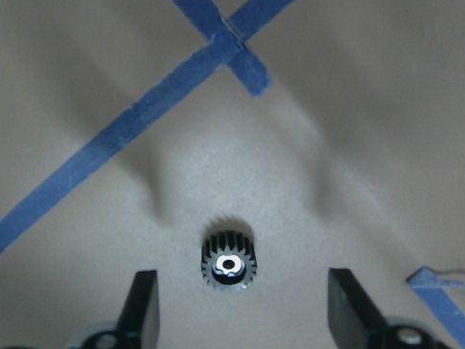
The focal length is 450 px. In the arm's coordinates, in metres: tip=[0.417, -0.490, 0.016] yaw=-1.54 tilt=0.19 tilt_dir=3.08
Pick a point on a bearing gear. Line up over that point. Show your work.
Bearing gear: pixel (230, 262)
Going straight down, the gripper lands at: (240, 270)
Offset right in the picture ≈ -0.004 m
Offset up in the picture ≈ 0.003 m
Picture right, in the arm's axes = (cos(yaw), sin(yaw)) = (cos(-1.54), sin(-1.54)) = (0.031, -1.000)
Picture up, in the arm's axes = (-sin(yaw), cos(yaw)) = (1.000, 0.031)
Move = offset right × picture right + offset up × picture up = -0.004 × (0.031, -1.000) + 0.003 × (1.000, 0.031) = (0.003, 0.004) m
Target = tip + move = (0.417, -0.490) + (0.003, 0.004) = (0.420, -0.486) m
Distance to move = √(0.003² + 0.004²) = 0.005 m
Already lined up (within 0.02 m)? 0.005 < 0.02, so yes
